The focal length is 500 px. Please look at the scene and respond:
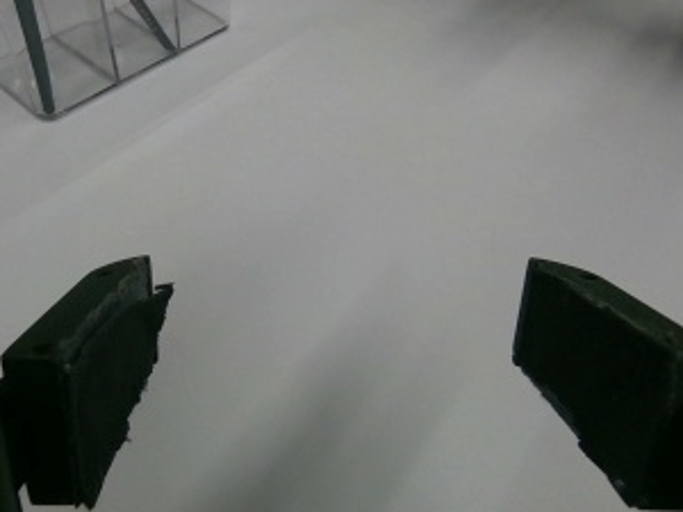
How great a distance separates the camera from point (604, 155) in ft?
0.926

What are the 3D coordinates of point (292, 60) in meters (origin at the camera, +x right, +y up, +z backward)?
(-0.029, 0.113, -0.283)

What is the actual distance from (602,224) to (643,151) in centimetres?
7.1

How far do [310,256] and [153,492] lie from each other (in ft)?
0.346

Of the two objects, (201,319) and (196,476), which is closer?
(196,476)

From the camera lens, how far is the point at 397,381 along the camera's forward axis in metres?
0.184

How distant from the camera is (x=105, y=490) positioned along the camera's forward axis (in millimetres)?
144

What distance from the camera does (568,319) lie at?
0.088m

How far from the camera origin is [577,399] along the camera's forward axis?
8.6cm

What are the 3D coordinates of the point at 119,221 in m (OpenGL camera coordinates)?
(-0.094, 0.014, -0.200)

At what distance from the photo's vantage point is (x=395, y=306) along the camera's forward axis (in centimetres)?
20.2

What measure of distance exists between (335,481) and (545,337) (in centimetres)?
9.7

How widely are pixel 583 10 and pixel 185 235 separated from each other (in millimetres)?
341

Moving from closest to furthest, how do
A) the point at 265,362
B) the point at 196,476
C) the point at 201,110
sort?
the point at 196,476, the point at 265,362, the point at 201,110

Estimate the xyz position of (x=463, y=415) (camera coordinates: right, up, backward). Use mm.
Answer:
(43, -57, -182)

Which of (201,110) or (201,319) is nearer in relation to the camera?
(201,319)

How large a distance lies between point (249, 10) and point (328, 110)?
0.335ft

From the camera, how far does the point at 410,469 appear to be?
0.167 metres

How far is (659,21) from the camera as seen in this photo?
1.258 ft

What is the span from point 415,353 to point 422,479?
4.5cm

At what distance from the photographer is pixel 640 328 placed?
7.5cm

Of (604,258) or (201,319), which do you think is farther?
(604,258)

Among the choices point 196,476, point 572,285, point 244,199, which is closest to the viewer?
point 572,285
